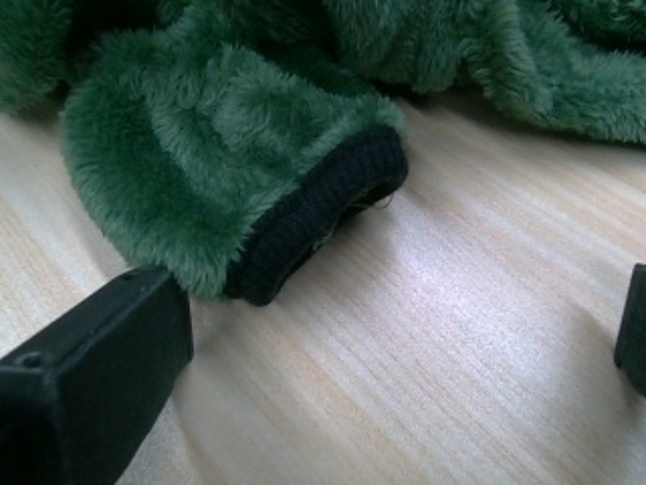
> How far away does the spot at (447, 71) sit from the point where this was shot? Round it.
About 0.11m
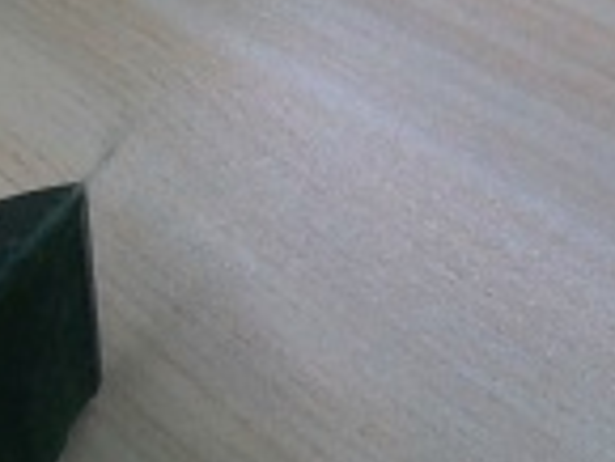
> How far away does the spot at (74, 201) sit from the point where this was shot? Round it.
About 0.08m
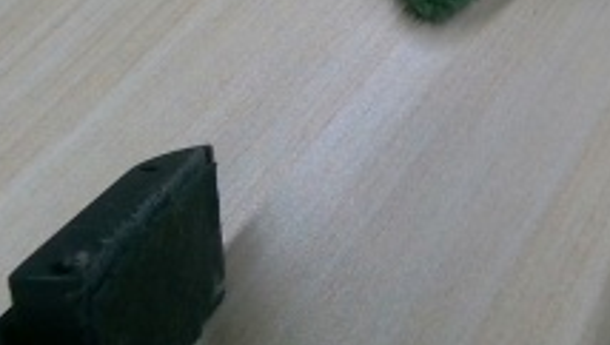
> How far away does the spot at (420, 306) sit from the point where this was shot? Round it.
About 0.10m
